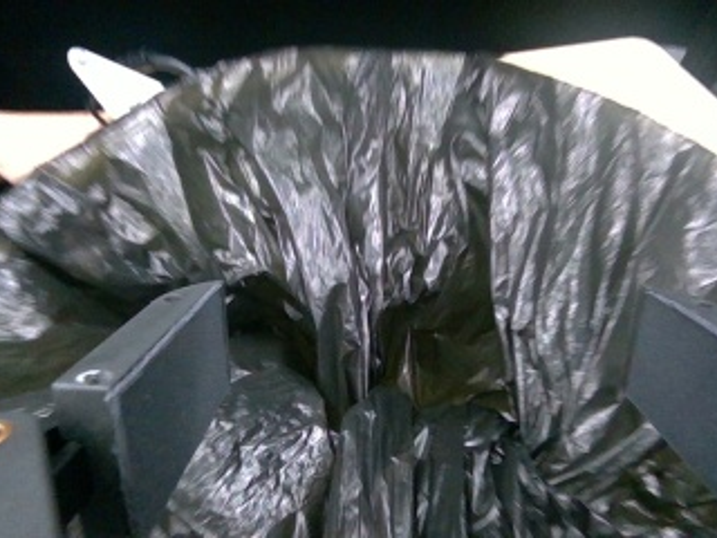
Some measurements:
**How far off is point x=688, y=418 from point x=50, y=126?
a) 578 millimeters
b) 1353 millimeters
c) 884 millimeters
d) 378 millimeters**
d

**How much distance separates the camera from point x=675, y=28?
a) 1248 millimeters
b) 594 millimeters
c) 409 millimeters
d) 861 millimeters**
a

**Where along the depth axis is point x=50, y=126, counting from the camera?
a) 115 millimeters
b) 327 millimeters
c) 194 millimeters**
b

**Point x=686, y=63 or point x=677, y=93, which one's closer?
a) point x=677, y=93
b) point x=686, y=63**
a

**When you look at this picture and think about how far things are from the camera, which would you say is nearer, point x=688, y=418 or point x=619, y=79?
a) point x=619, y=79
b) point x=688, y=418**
b

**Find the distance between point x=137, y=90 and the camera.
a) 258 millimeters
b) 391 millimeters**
a

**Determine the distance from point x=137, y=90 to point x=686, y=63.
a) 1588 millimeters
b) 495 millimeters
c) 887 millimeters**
a

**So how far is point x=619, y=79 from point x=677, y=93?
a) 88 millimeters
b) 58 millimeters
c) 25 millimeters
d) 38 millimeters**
b

